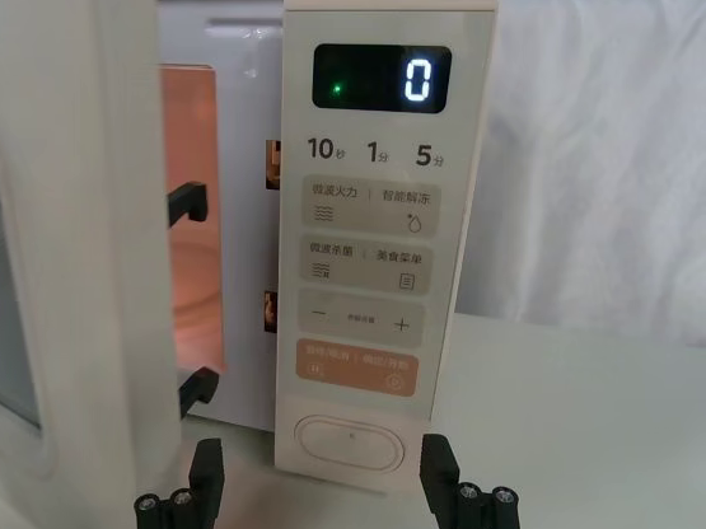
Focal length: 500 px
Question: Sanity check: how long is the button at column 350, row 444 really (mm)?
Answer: 57 millimeters

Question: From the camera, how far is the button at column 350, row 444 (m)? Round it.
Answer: 0.26 meters

